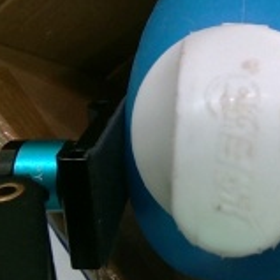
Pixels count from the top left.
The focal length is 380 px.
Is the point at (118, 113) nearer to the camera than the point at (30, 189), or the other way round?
point at (30, 189)
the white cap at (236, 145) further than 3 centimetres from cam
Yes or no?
yes
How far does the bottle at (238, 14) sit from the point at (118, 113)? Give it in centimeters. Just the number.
3.8
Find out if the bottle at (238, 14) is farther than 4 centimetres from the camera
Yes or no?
yes
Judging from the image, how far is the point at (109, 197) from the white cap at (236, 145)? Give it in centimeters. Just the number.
3.5
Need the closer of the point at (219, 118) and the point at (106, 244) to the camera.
point at (219, 118)
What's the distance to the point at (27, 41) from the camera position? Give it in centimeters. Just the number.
15.1
